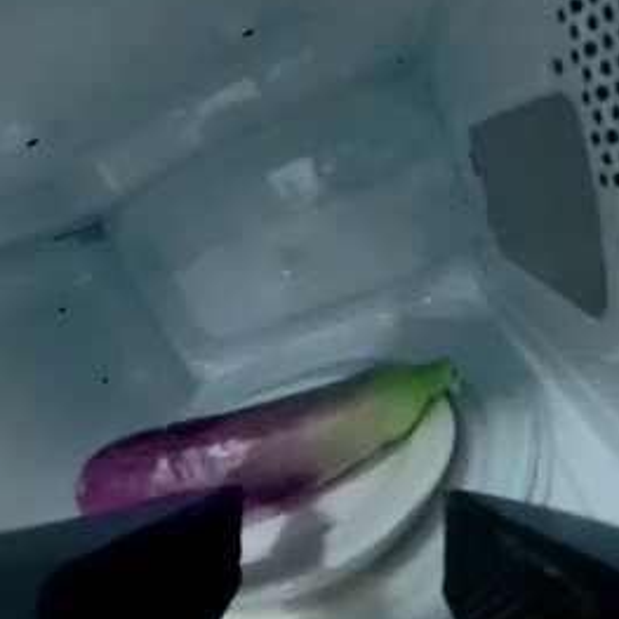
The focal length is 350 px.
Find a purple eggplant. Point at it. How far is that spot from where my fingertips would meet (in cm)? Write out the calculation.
Where the fingertips would meet: at (316, 474), depth ≈ 10.7 cm
Purple eggplant: at (255, 446), depth ≈ 12.2 cm
Forward = object depth − fingertip depth = 12.2 − 10.7 = 1.5 cm
Right of the fingertips ≈ -2.3 cm
Down from the fingertips ≈ -0.3 cm
Straight-line distance = √(forward² + right² + down²) = √(1.5² + (-2.3)² + (-0.3)²) = 2.8 cm
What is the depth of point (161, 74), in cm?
13.8
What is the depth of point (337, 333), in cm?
26.7
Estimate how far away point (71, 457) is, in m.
0.167
